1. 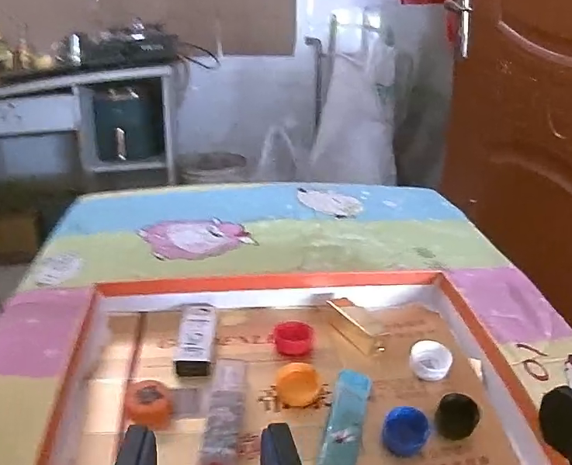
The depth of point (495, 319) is 407 mm.
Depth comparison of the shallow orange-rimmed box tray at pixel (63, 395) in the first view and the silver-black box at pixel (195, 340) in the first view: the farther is the silver-black box.
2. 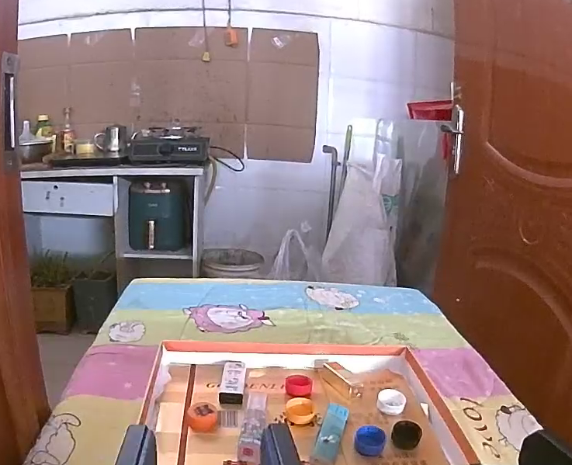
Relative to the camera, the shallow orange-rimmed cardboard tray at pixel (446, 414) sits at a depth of 436 mm.
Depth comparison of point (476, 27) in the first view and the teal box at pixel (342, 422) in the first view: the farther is point (476, 27) in the first view.
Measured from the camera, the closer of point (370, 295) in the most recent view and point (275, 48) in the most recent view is point (370, 295) in the most recent view.
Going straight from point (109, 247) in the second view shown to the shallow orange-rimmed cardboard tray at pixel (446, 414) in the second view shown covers 1924 mm.
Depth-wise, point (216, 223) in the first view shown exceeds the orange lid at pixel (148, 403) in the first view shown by 293 mm.
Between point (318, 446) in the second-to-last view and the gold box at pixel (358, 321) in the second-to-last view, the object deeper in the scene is the gold box at pixel (358, 321) in the second-to-last view.
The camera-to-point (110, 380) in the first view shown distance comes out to 304 mm.
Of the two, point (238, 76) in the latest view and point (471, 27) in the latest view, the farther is point (238, 76) in the latest view.
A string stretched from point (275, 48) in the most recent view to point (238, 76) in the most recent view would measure 237 mm.
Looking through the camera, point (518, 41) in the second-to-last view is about 805 mm away.
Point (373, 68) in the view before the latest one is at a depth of 1445 mm.
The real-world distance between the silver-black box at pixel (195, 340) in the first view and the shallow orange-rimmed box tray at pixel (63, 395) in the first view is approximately 103 mm.
